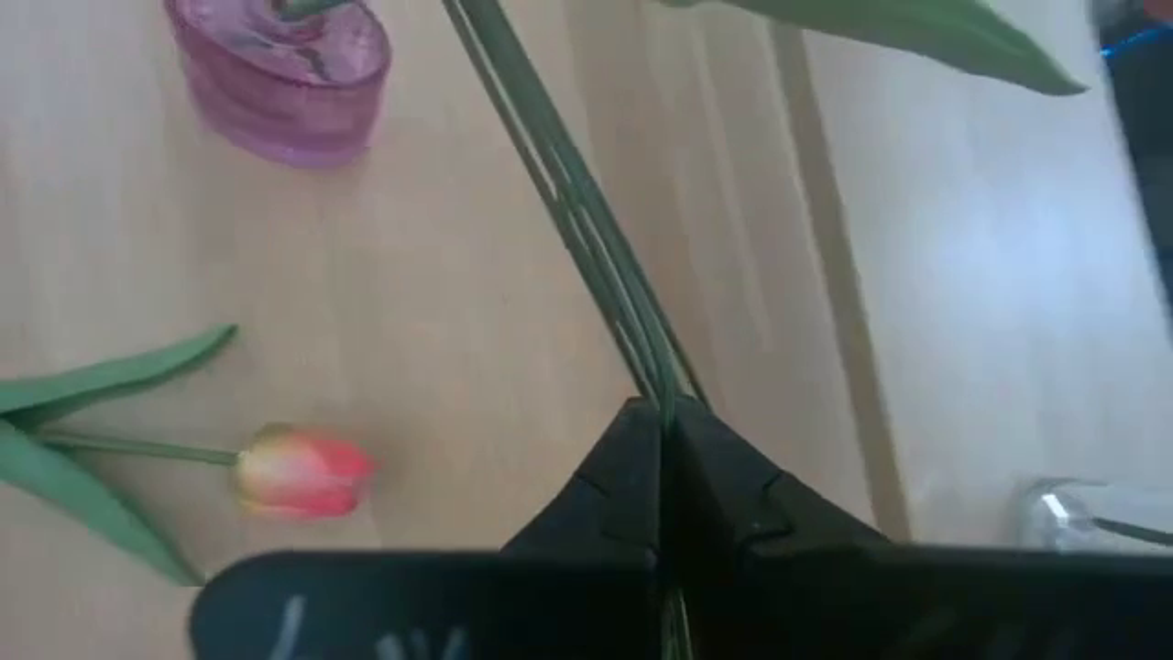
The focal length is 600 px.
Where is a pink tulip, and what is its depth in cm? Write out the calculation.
Location: (303, 470)
Edge pixels: (298, 518), (309, 429)
Span in the image = sqrt((309 - 298)**2 + (518 - 429)**2) = 90 px
True span ~ 3.0 cm
Distance from the camera = focal length * true span / span in the image = 600 * 3.0 / 90 = 20.0 cm
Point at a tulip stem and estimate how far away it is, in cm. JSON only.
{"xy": [70, 440], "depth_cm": 19.5}
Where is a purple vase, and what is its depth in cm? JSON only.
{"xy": [286, 79], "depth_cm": 18.9}
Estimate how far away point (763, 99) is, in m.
0.38
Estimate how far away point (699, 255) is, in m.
0.34
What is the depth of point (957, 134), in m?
0.21
